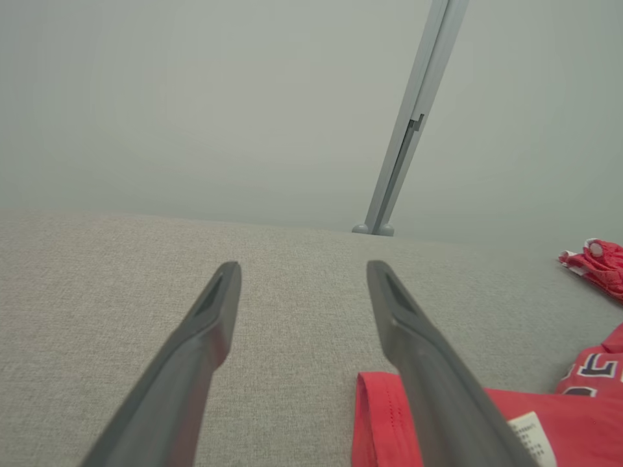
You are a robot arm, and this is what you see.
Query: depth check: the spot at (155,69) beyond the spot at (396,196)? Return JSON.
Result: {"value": false}
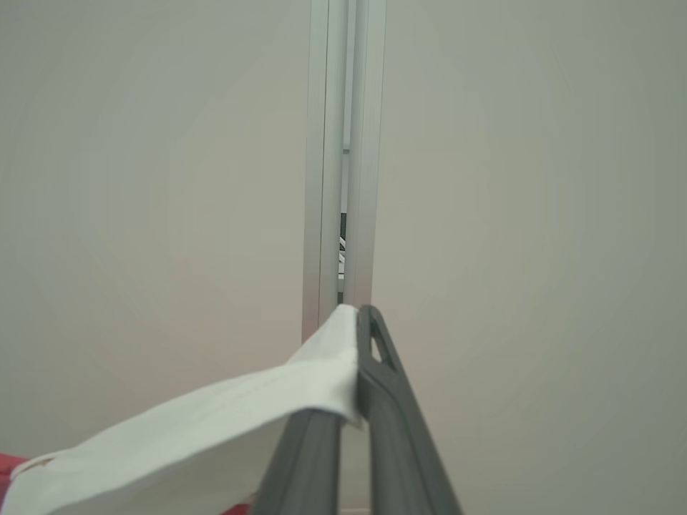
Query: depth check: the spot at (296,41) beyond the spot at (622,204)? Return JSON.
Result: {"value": true}
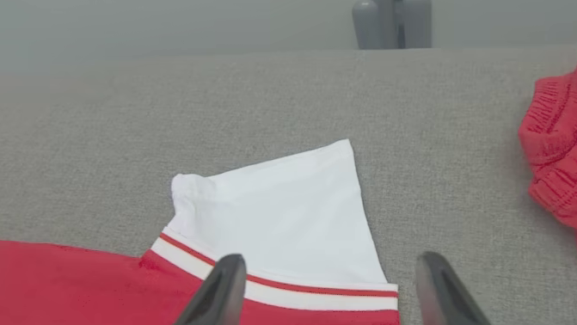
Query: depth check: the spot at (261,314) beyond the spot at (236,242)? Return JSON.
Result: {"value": false}
